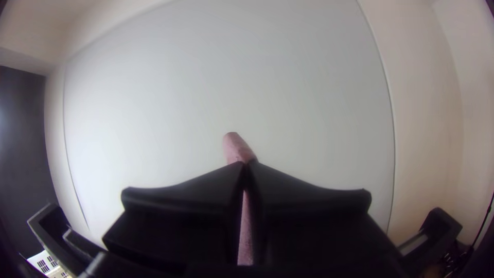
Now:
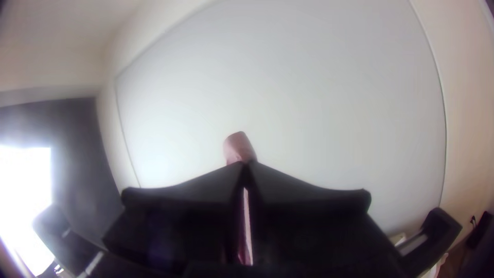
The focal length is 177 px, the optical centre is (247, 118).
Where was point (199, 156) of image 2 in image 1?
[130, 157]
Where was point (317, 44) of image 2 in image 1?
[265, 55]
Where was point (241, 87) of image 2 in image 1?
[181, 88]
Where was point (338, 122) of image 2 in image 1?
[277, 135]
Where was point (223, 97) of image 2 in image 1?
[162, 96]
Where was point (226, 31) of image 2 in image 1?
[180, 31]
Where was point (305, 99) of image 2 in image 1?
[244, 108]
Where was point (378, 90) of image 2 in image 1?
[324, 107]
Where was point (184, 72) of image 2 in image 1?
[131, 66]
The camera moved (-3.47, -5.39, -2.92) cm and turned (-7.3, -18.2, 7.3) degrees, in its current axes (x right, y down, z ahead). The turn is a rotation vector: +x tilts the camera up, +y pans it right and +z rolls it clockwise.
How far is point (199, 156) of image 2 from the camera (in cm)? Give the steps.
In image 1: (130, 157)
Lens distortion: too large to triangulate
Depth ≈ 81.2 cm
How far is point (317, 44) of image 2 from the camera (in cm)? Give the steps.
In image 1: (265, 55)
Lens distortion: too large to triangulate
Depth ≈ 55.7 cm
